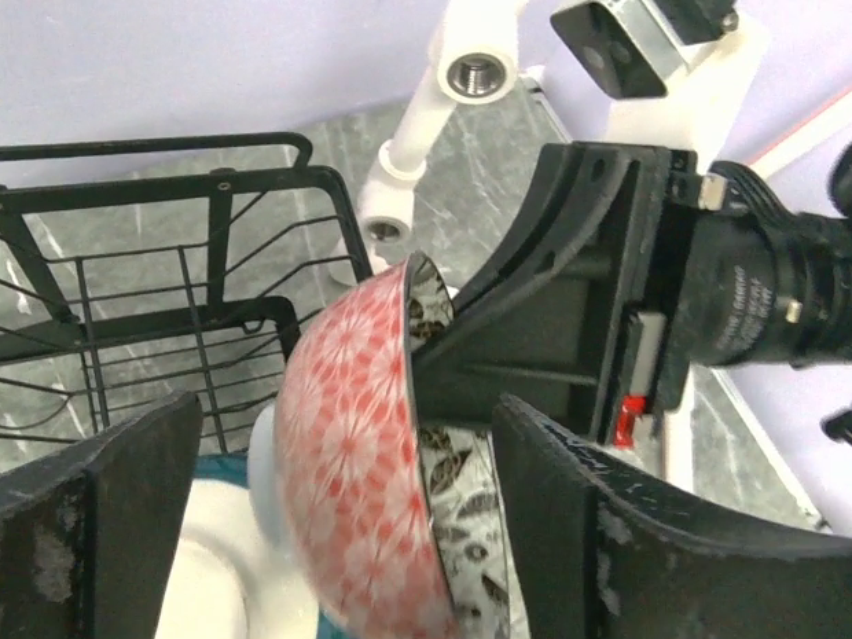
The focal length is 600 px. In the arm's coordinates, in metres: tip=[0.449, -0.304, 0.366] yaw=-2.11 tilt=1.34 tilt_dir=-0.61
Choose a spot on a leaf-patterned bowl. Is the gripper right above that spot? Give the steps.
Leaf-patterned bowl: pixel (389, 495)
Where the gripper would land: (345, 403)
Error right in the image ≈ 0.002 m
Error up in the image ≈ -0.027 m
Image right, in the arm's axes = (cos(yaw), sin(yaw)) = (cos(-2.11), sin(-2.11)) = (-0.513, -0.858)
Image up, in the arm's axes = (-sin(yaw), cos(yaw)) = (0.858, -0.513)
Move = error right × image right + error up × image up = 0.002 × (-0.513, -0.858) + (-0.027) × (0.858, -0.513) = (-0.024, 0.012) m
Target = tip + move = (0.449, -0.304) + (-0.024, 0.012) = (0.425, -0.292) m
Length of the move = √((-0.024)² + 0.012²) = 0.027 m
Lined up (within 0.02 m)? 0.027 ≥ 0.02, so no
